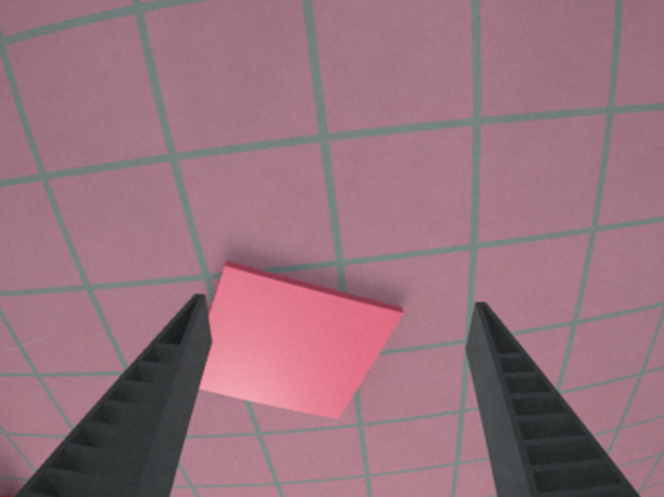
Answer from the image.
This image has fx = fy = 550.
Query: By how much should the gripper move forward to bring its tips level with the spot at [329, 82], in centimetres?
Result: 2.3
Query: From the tips of the fingers, how far forward along the approach axis is the tile, in centimetres?
Result: 2.4
Query: Before grasping the tile, does the gripper need to go left? Return a boolean.
Result: true
